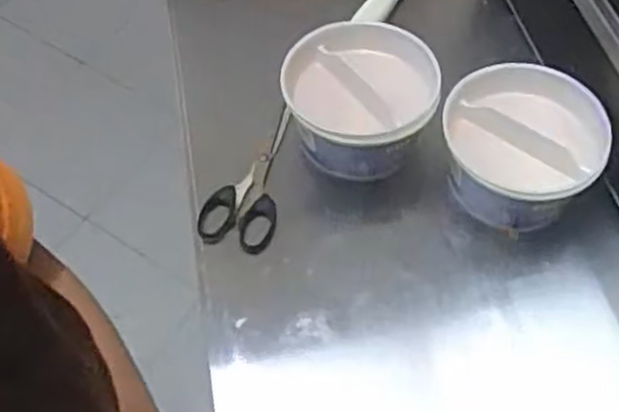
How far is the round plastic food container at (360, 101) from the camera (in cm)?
65.3
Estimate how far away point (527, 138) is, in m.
0.589
